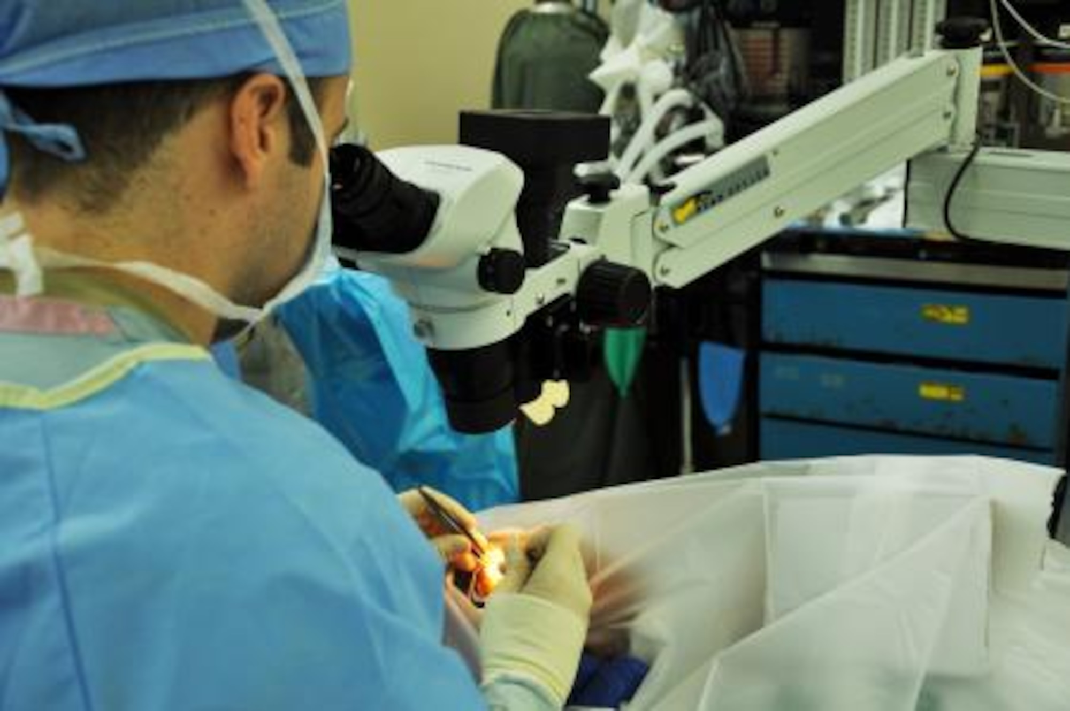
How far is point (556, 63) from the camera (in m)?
2.645
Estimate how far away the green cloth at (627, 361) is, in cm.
260.9
